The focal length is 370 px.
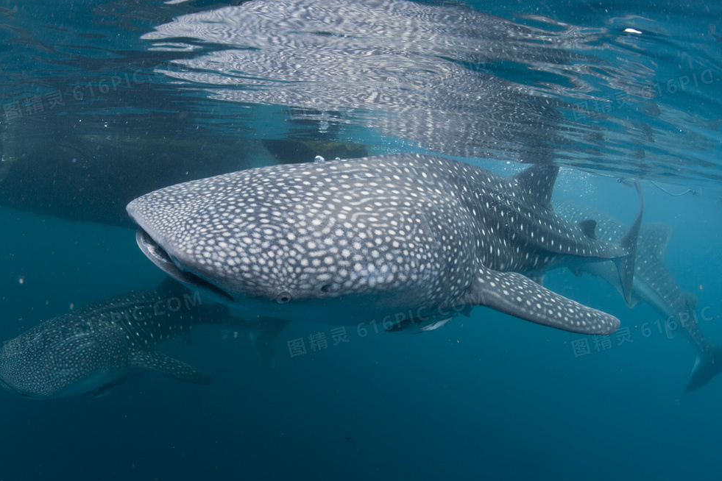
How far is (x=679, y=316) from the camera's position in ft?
41.0

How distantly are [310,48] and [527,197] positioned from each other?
485 centimetres

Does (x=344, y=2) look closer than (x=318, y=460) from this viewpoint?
Yes

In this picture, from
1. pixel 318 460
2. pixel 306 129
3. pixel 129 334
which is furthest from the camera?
pixel 306 129

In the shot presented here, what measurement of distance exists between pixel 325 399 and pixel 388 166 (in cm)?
1039

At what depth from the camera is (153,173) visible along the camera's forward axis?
1186 centimetres

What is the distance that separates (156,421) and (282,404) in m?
3.45

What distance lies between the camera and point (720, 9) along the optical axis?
4.87 meters

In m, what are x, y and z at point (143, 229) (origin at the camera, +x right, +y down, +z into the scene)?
(-1.48, -0.07, 2.61)

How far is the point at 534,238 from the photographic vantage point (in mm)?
5470

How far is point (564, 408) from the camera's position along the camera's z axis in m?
19.2

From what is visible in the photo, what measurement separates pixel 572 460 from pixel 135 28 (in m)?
19.3

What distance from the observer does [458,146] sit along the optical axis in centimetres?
1580

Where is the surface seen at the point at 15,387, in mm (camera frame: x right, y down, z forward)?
(-5365, 2287, 6017)

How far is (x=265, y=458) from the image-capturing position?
9.80 metres

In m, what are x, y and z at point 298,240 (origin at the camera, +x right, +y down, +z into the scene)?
(-0.40, 0.00, 2.46)

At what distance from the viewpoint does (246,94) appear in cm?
1061

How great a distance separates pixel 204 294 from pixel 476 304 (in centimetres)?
264

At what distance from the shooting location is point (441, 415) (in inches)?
562

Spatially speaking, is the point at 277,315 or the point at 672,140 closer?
the point at 277,315

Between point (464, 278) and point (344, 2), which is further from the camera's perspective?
point (344, 2)

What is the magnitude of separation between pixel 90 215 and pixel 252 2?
34.7 feet

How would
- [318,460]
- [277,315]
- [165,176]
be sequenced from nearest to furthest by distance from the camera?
[277,315] < [318,460] < [165,176]
